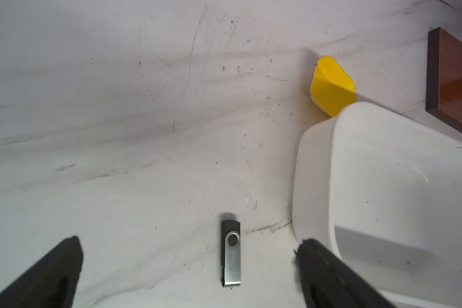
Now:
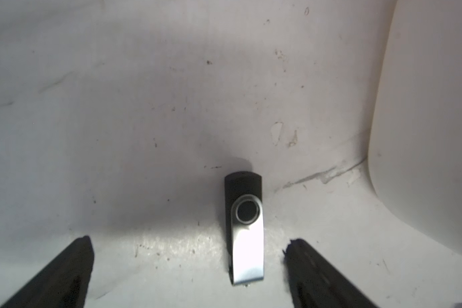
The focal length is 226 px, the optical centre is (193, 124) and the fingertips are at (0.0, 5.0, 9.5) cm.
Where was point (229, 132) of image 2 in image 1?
[224, 198]
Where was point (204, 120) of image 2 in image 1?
[213, 190]
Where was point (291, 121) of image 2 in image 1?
[254, 195]
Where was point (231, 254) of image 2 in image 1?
[223, 267]
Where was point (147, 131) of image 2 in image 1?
[186, 193]
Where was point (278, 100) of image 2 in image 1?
[248, 184]
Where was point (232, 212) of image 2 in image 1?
[225, 240]
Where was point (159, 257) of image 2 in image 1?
[184, 266]
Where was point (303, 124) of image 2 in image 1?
[260, 198]
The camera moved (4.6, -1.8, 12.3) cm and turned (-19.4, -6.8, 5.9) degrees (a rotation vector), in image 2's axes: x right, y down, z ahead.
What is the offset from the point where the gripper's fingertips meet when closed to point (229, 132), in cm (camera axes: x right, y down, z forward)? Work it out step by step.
Match in image 1: (224, 198)
Lens distortion: small
Without the rotation = (224, 198) rotated by (19.4, 6.8, -5.9) degrees = (253, 115)
Parallax in x = 253 − 229 = 24 px
Pixels from centre = 253 − 193 = 60 px
Depth = (focal length × move right − pixels from centre × move ahead) ÷ parallax = (226 × 4.6 − 60 × 12.3) ÷ 24 = (1039.6 − 738) ÷ 24 = 301.6 ÷ 24 = 12.6 cm
Right of the camera = (x − centre x) × depth ÷ focal length = (229 − 193) × 12.6 ÷ 226 = 2.0 cm
Down from the camera = (y − centre y) × depth ÷ focal length = (132 − 124) × 12.6 ÷ 226 = 0.4 cm
From the fingertips = (right, down, depth) − fingertips = (2.0, 0.4, 12.6) − (0.0, 5.0, 9.5) = (2.0, -4.6, 3.1) cm
Between the fingers? no
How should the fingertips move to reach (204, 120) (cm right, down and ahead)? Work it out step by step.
Match in image 1: (213, 190)
Lens distortion: small
Without the rotation = (213, 190) rotated by (19.4, 6.8, -5.9) degrees = (242, 108)
Parallax in x = 242 − 204 = 38 px
Pixels from centre = 242 − 193 = 49 px
Depth = (focal length × move right − pixels from centre × move ahead) ÷ parallax = (226 × 4.6 − 49 × 12.3) ÷ 38 = (1039.6 − 602.7) ÷ 38 = 436.9 ÷ 38 = 11.5 cm
Right of the camera = (x − centre x) × depth ÷ focal length = (204 − 193) × 11.5 ÷ 226 = 0.6 cm
Down from the camera = (y − centre y) × depth ÷ focal length = (120 − 124) × 11.5 ÷ 226 = -0.2 cm
From the fingertips = (right, down, depth) − fingertips = (0.6, -0.2, 11.5) − (0.0, 5.0, 9.5) = (0.6, -5.2, 2.0) cm
Between the fingers? no
